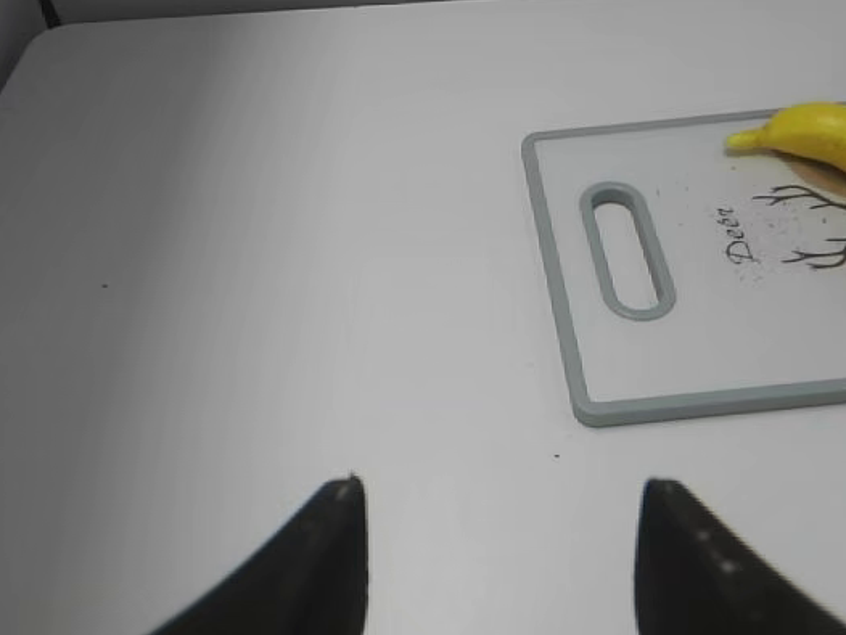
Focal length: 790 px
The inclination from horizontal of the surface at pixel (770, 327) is 1 degree.
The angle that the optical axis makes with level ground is 49 degrees.
